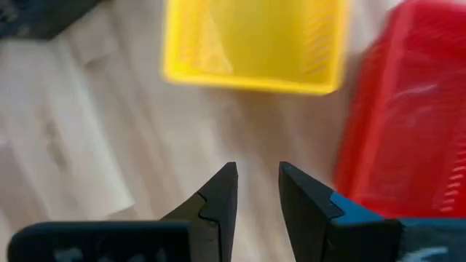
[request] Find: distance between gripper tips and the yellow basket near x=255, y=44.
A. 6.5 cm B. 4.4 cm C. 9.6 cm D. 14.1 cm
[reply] D
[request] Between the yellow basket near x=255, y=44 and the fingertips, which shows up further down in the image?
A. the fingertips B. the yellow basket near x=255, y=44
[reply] A
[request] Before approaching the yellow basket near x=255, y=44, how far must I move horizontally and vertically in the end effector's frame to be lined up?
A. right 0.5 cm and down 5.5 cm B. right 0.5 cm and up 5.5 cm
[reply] B
